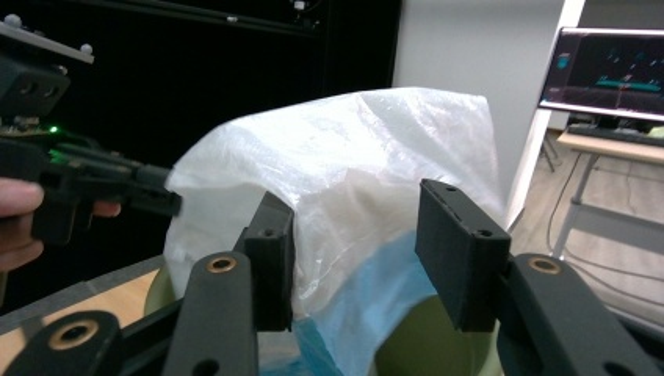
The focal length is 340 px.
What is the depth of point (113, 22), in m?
1.031
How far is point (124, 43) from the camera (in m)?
1.078
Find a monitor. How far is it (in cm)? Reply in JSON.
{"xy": [605, 75], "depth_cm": 147.0}
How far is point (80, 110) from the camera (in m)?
1.054
